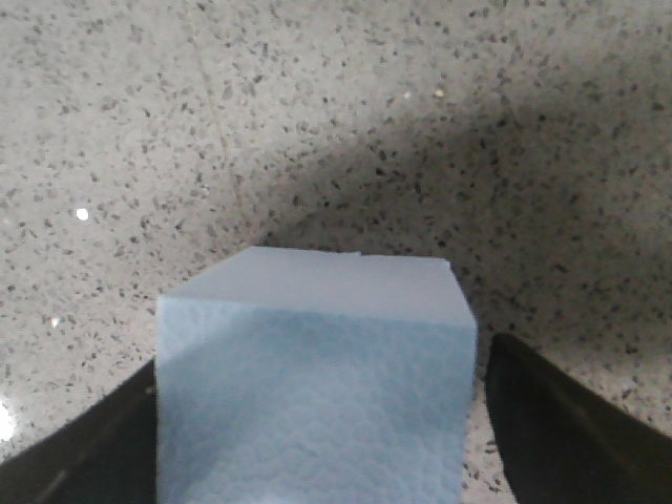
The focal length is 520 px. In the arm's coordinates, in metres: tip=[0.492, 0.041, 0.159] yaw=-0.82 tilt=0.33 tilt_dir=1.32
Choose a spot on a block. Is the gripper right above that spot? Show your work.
Block: pixel (316, 390)
Spot straight below the gripper: (346, 381)
Gap right in the picture ≈ -0.002 m
Gap up in the picture ≈ 0.006 m
Picture right, in the arm's axes = (cos(yaw), sin(yaw)) = (cos(-0.82), sin(-0.82)) = (0.682, -0.731)
Picture up, in the arm's axes = (-sin(yaw), cos(yaw)) = (0.731, 0.682)
Move = gap right × picture right + gap up × picture up = -0.002 × (0.682, -0.731) + 0.006 × (0.731, 0.682) = (0.003, 0.006) m
Target = tip + move = (0.492, 0.041) + (0.003, 0.006) = (0.495, 0.047) m
Length of the move = √(0.003² + 0.006²) = 0.007 m
Lined up (within 0.02 m)? 0.007 < 0.02, so yes
